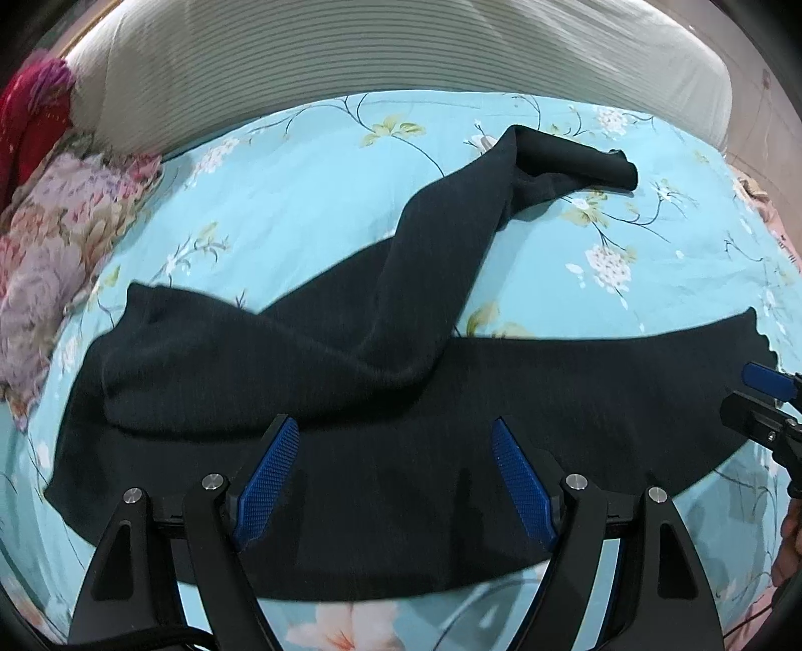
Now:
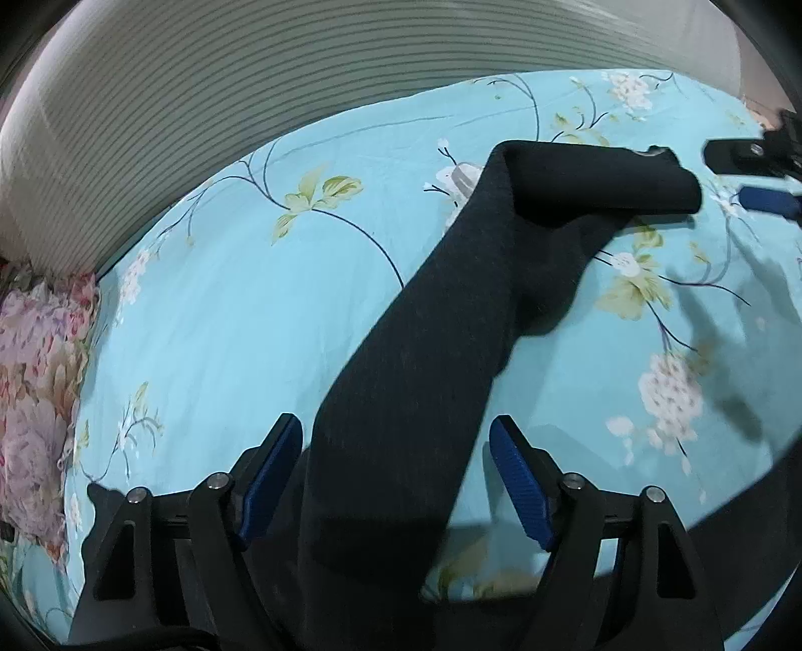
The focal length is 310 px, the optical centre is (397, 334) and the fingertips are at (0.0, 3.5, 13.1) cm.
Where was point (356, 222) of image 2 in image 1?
[421, 148]
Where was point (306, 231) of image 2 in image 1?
[385, 146]
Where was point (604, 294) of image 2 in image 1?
[564, 213]
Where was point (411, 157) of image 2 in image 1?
[457, 124]
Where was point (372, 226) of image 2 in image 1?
[431, 152]
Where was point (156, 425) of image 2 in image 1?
[222, 247]
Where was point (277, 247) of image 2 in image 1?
[366, 150]
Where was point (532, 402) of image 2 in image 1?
[517, 248]
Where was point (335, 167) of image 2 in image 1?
[408, 117]
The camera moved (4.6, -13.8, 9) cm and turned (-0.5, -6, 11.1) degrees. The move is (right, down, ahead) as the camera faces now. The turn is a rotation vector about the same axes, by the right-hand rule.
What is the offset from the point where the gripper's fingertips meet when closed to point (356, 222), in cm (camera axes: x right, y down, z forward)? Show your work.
In image 1: (421, 148)
Lens distortion: too large to triangulate
Depth ≈ 22.1 cm
Right of the camera ≈ -3.1 cm
Down from the camera ≈ -8.4 cm
Offset = (right, down, depth) - fingertips = (-3.1, -8.4, 22.1) - (0.0, 3.5, 13.1) = (-3.1, -11.9, 9.0) cm
Between the fingers? no
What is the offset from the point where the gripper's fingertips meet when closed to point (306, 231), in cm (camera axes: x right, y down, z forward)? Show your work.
In image 1: (385, 146)
Lens distortion: too large to triangulate
Depth ≈ 22.4 cm
Right of the camera ≈ -7.1 cm
Down from the camera ≈ -8.0 cm
Offset = (right, down, depth) - fingertips = (-7.1, -8.0, 22.4) - (0.0, 3.5, 13.1) = (-7.1, -11.5, 9.3) cm
Between the fingers? no
